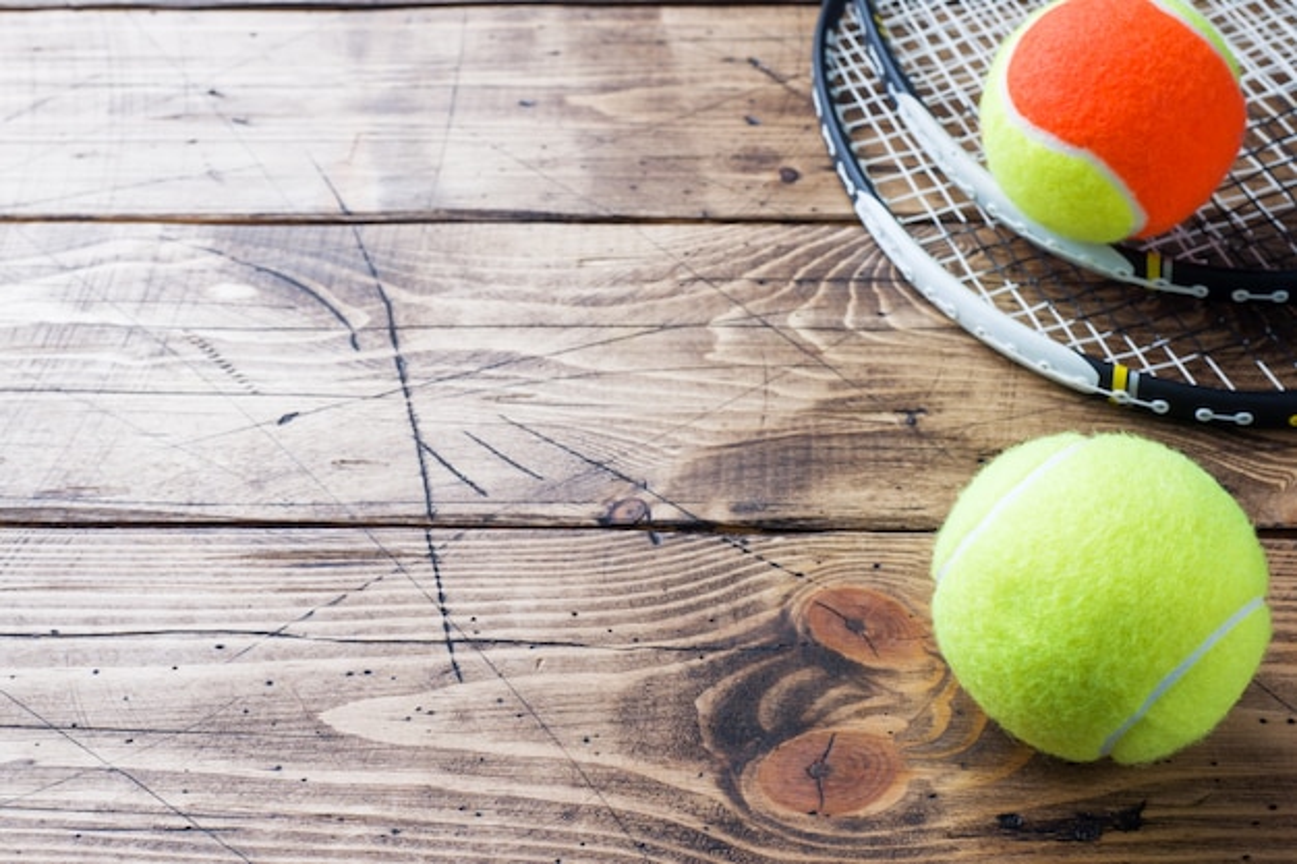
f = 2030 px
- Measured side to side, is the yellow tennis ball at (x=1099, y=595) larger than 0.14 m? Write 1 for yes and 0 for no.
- 0
